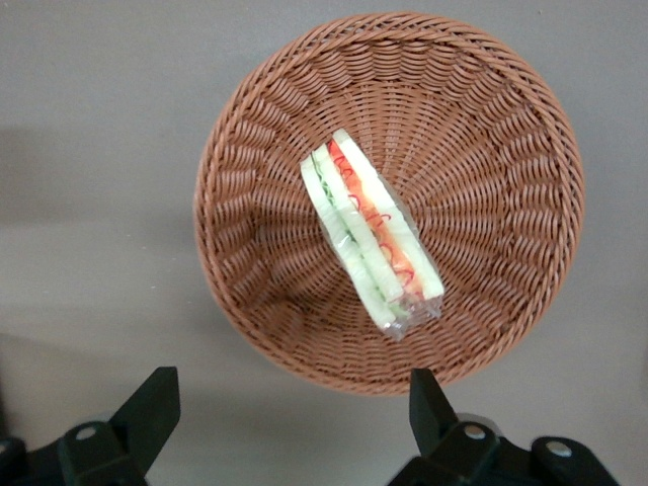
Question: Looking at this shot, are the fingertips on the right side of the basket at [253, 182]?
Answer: Yes.

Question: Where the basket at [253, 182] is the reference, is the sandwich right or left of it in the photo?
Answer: right

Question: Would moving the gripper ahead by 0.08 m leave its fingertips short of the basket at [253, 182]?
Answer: Yes.

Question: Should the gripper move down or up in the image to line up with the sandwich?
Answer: up

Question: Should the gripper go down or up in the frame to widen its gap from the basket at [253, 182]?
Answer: down

